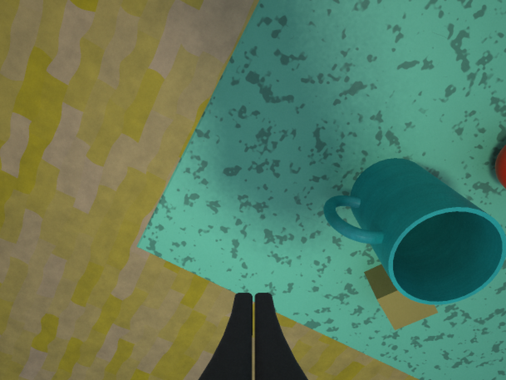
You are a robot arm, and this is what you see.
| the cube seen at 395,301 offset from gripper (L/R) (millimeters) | 138 right |
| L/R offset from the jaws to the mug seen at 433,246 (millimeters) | 158 right |
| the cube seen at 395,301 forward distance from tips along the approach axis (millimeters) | 183 |
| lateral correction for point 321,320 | right |
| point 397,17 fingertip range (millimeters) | 274 |
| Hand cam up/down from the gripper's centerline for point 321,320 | down |
